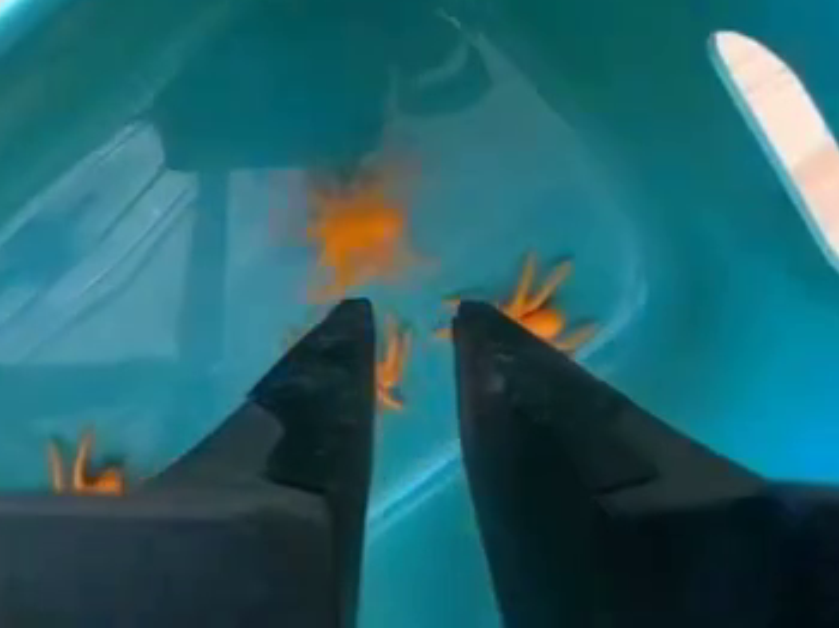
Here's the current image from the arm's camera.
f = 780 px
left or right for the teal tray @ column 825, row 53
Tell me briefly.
To center on the teal tray @ column 825, row 53, the arm must translate right.

